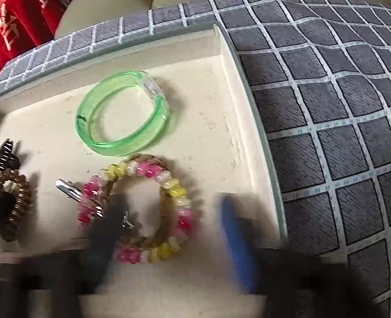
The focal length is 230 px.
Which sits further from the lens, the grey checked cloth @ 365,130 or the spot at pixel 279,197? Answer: The grey checked cloth @ 365,130
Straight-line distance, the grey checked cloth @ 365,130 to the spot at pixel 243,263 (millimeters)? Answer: Around 140 mm
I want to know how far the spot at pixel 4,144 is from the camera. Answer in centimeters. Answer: Around 16.6 cm
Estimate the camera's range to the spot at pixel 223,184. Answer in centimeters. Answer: Around 14.1 cm
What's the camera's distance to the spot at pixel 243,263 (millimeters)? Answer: Around 78 mm
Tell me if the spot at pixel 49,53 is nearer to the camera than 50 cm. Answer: Yes
